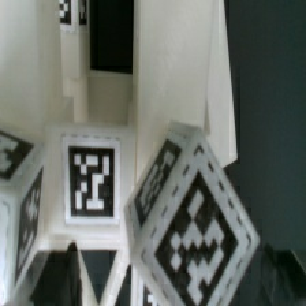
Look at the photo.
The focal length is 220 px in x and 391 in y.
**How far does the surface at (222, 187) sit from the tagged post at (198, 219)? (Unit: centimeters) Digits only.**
1

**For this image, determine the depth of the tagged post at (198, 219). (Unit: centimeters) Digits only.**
7

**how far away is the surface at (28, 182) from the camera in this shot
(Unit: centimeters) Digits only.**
7

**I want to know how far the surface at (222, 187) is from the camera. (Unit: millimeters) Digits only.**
67

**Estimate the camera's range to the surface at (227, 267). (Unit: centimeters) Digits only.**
7

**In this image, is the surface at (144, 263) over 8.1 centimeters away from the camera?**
No.

